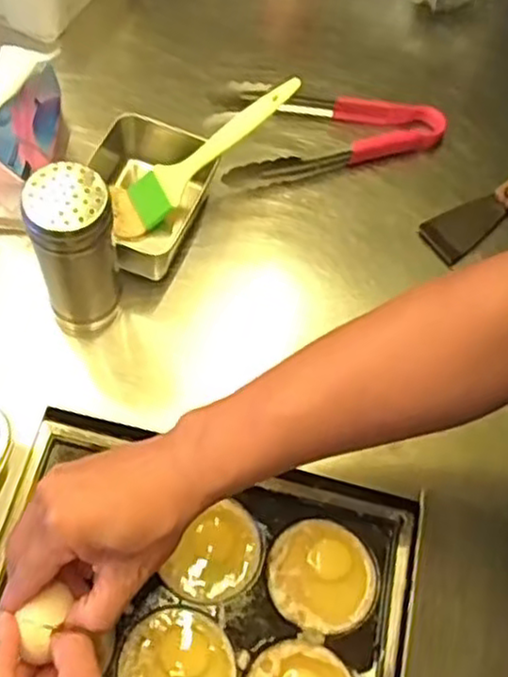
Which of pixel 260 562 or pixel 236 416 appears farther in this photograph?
pixel 260 562

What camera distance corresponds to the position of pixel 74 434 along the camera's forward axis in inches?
22.06

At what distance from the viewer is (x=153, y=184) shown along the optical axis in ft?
2.147

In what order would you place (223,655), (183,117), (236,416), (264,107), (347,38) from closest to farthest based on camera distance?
1. (236,416)
2. (223,655)
3. (264,107)
4. (183,117)
5. (347,38)

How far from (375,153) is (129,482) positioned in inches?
17.69

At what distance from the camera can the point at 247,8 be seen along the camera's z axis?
0.785m

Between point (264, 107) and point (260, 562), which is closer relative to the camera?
point (260, 562)

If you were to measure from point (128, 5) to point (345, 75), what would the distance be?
0.258 m

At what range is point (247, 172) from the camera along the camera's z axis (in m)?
0.675

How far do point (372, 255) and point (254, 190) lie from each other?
0.129 meters

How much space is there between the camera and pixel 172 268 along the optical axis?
2.112 ft

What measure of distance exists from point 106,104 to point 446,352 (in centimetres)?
47.4

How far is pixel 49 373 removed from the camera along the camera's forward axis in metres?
0.677

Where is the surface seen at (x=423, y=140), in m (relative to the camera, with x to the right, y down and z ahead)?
(0.170, -0.200, 0.734)

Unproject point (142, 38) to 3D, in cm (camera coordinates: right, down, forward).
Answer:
(-12.3, -32.9, 77.1)

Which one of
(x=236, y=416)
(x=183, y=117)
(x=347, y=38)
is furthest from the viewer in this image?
(x=347, y=38)

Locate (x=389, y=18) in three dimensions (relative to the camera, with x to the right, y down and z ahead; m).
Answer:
(0.157, -0.375, 0.845)

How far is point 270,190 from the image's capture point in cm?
69.4

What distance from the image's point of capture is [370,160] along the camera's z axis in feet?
2.357

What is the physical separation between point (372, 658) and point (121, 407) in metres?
0.311

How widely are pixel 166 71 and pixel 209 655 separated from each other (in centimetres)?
56.5

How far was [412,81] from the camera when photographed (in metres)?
0.781

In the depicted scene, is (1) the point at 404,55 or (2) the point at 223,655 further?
(1) the point at 404,55
